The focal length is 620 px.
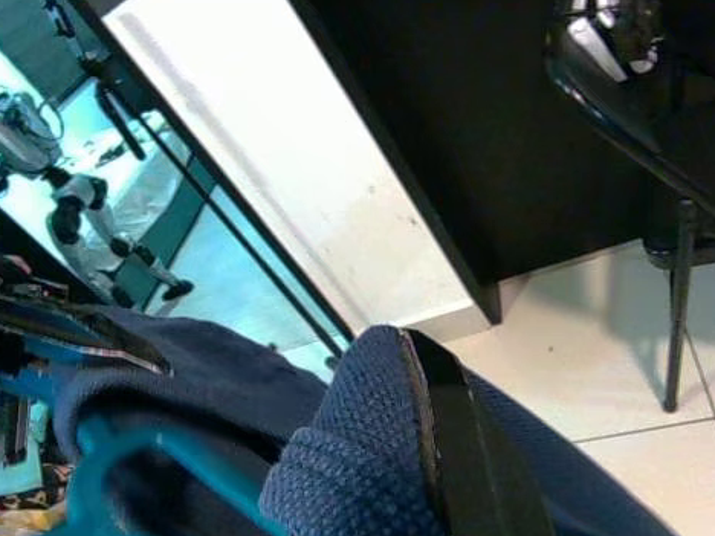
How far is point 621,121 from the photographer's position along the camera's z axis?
2.731 feet

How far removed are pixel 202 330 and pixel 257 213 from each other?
1065 mm

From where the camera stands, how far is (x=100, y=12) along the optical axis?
1.14 meters

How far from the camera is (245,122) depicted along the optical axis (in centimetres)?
118.4

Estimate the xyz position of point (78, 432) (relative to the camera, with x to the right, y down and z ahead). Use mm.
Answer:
(-84, 50, 184)

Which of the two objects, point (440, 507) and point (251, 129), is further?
point (251, 129)

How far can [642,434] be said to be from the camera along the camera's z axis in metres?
1.09

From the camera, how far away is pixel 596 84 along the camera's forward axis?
84.9cm

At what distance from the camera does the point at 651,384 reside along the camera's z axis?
1147mm

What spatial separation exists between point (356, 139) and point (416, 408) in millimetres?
1121

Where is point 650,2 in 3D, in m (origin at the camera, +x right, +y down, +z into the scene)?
(0.425, -0.387, 0.900)

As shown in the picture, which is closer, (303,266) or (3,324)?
(3,324)

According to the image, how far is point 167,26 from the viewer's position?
42.86 inches

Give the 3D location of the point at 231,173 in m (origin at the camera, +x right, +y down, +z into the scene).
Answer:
(-0.261, -0.196, 1.270)

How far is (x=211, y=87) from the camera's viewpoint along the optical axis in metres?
1.15

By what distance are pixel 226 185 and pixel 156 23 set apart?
0.34 m

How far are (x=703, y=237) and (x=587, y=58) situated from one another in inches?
11.85

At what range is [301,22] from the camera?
41.77 inches

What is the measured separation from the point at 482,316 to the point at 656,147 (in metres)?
0.62

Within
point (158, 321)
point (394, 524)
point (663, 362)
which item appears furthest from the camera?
point (663, 362)

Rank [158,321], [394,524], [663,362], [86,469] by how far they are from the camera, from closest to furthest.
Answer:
[394,524] < [86,469] < [158,321] < [663,362]

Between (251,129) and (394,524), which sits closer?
(394,524)
